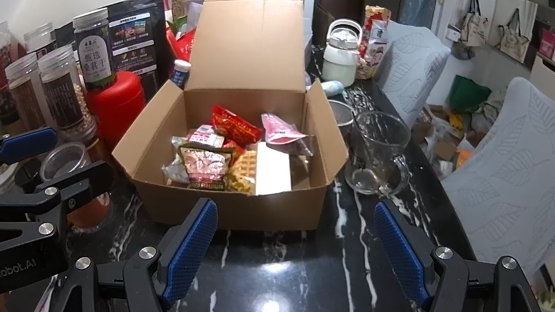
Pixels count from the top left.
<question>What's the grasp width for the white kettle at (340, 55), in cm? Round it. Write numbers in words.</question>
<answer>nine centimetres</answer>
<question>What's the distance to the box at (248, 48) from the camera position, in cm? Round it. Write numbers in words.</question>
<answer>forty-six centimetres</answer>
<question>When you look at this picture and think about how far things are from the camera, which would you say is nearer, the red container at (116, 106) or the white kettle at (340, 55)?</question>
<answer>the red container</answer>
